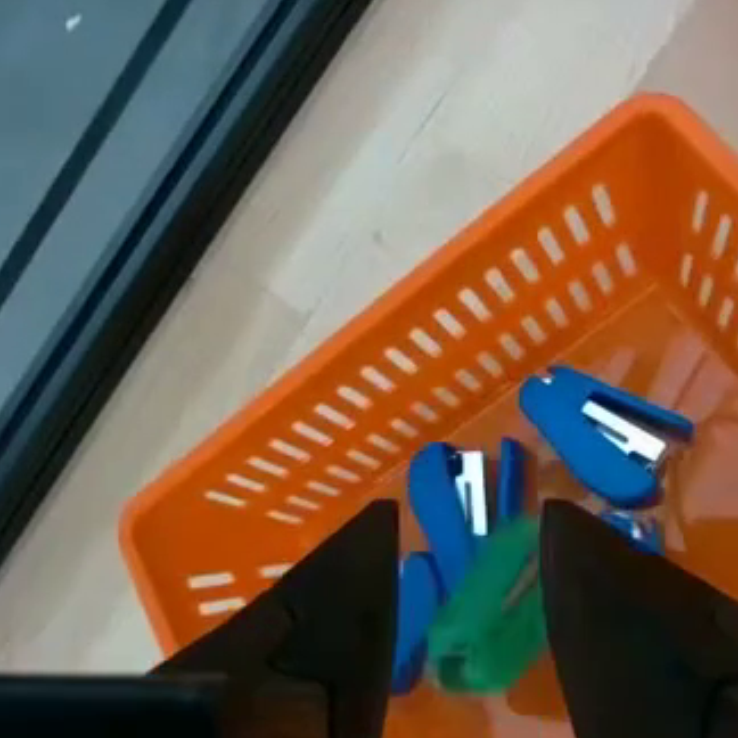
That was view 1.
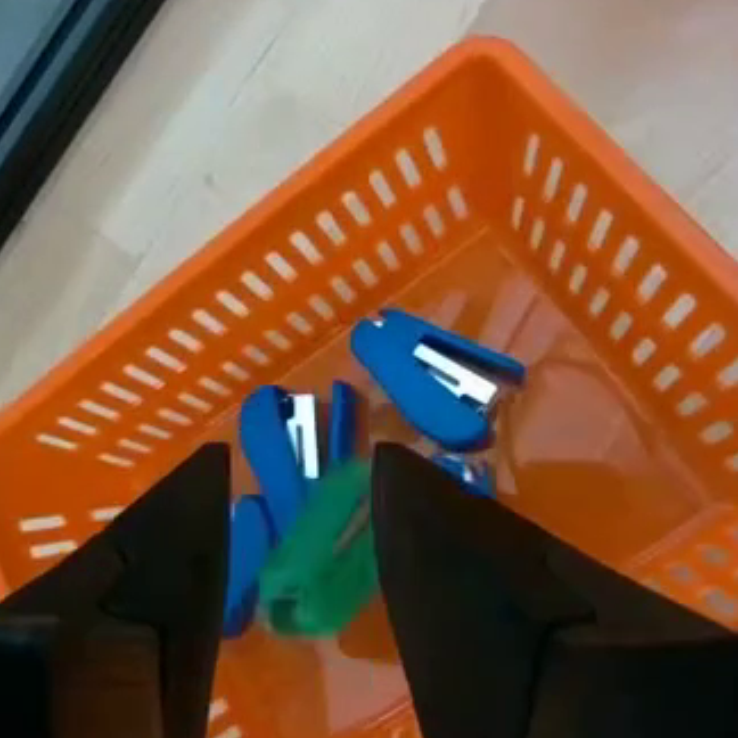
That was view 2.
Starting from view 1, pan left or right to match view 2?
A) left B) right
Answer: B
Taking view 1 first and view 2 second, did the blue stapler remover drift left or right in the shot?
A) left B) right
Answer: A
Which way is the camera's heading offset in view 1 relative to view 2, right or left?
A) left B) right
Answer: A
